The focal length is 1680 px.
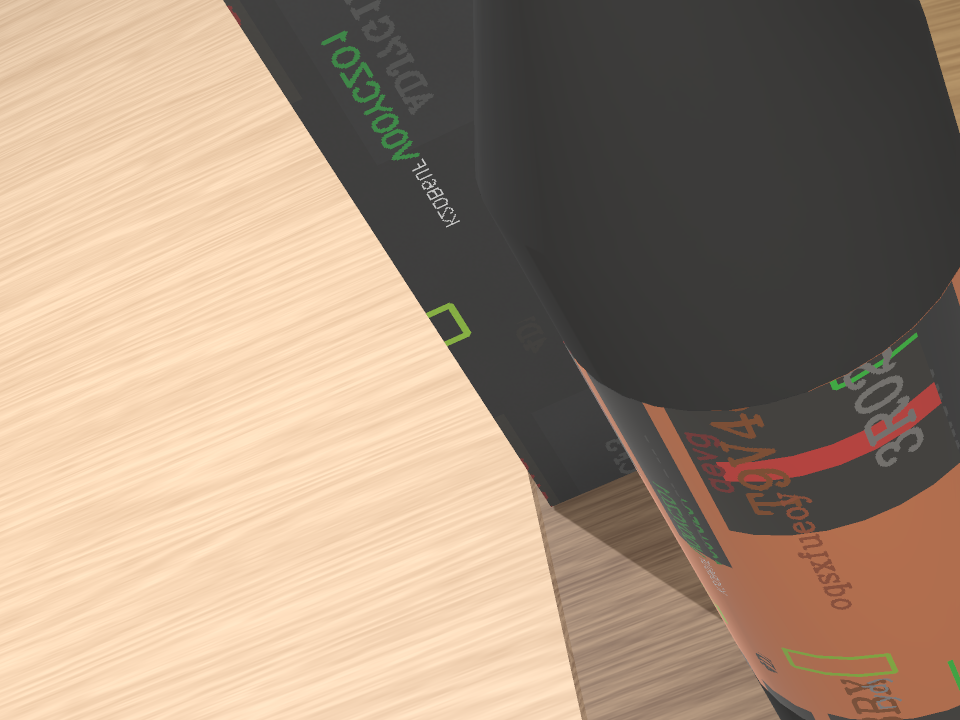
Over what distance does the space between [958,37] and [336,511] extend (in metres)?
1.06

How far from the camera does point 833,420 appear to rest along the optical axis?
274 millimetres

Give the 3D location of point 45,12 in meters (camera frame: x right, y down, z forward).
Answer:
(-0.628, -0.502, 2.435)

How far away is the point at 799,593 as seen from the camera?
0.31 metres

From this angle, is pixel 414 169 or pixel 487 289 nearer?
pixel 414 169

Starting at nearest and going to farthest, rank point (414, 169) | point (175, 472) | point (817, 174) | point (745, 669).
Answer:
point (817, 174) < point (414, 169) < point (745, 669) < point (175, 472)

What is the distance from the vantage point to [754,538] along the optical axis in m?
0.30

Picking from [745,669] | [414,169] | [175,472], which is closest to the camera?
[414,169]

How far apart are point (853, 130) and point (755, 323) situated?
0.03 metres

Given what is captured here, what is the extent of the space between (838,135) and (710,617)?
21.4 cm

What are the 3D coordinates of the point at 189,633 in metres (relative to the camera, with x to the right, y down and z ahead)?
(-0.258, 0.243, 1.497)

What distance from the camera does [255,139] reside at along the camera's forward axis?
198.2cm

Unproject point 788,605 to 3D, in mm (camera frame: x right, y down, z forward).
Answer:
(58, 46, 315)

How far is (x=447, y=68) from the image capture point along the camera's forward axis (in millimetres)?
375

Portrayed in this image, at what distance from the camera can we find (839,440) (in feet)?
0.91

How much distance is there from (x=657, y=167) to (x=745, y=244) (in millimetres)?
17

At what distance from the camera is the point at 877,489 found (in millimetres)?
287

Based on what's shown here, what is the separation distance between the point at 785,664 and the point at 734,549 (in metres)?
0.04

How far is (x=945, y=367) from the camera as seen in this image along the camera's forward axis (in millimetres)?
278

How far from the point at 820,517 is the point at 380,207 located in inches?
5.87

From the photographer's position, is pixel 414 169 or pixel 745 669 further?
pixel 745 669

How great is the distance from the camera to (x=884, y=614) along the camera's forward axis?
1.023 feet
